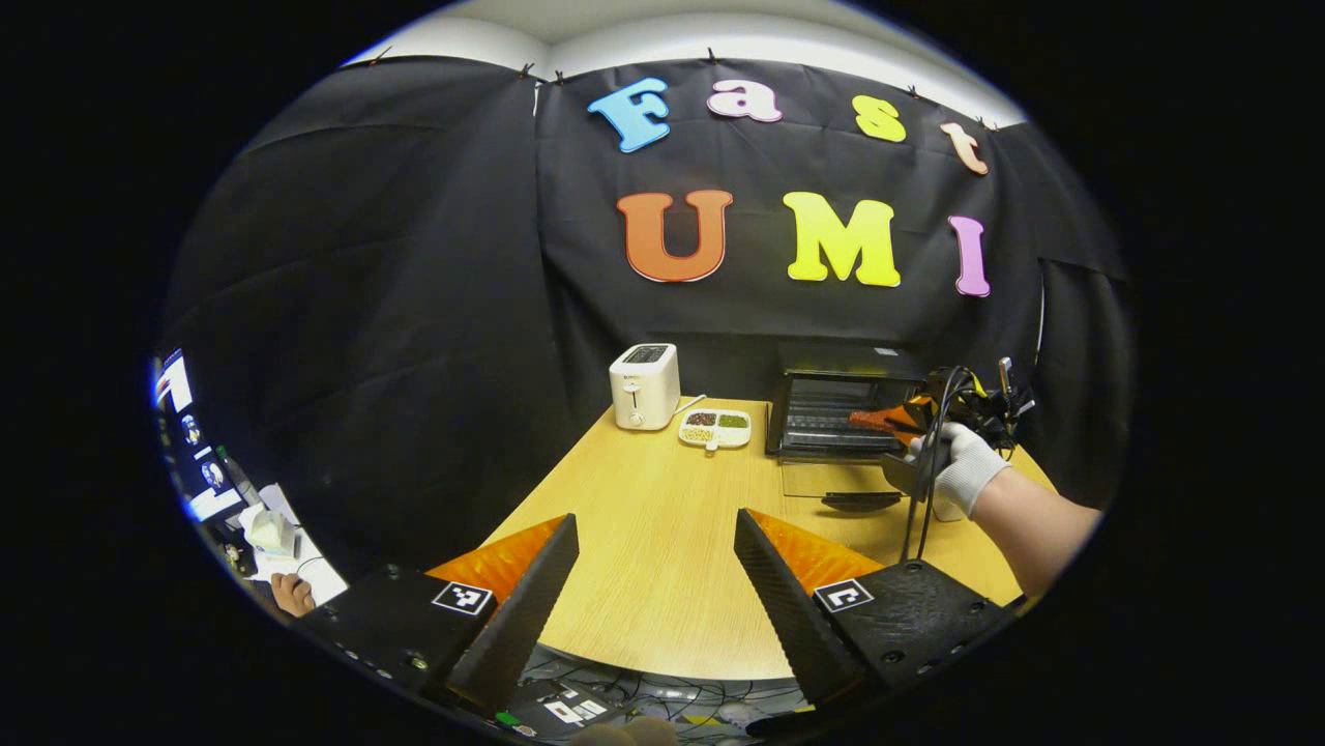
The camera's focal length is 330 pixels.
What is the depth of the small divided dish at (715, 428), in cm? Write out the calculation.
Actual size ≈ 15.1 cm
Edge pixels: (678, 429), (751, 429)
Apparent size = 751 − 678 = 73 px
Depth = focal length × actual size / apparent size = 330 × 15.1 / 73 = 68.3 cm
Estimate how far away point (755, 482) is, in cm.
51.6
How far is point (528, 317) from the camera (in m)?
0.806
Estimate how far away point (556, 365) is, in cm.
91.4
